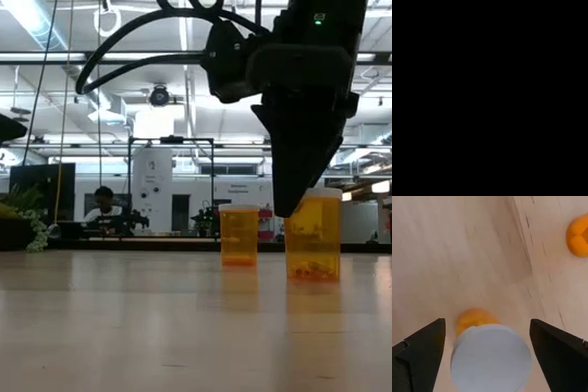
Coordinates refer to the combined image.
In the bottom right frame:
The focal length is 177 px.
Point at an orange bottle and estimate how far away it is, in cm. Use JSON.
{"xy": [489, 353], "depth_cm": 9.1}
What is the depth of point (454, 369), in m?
0.090
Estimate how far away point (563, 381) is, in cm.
7.5
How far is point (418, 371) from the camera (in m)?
0.067
